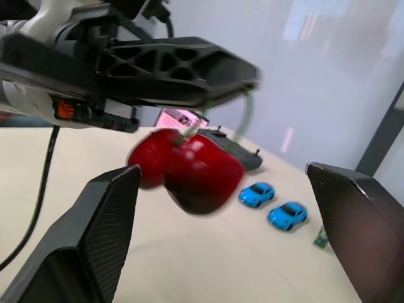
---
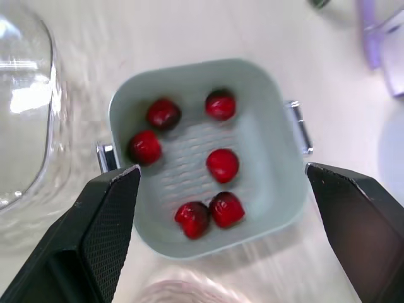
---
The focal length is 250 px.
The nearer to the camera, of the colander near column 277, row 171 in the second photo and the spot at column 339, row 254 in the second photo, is the spot at column 339, row 254 in the second photo.
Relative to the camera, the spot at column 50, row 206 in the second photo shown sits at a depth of 20.9 cm.
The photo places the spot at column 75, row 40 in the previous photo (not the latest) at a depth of 11.8 cm.
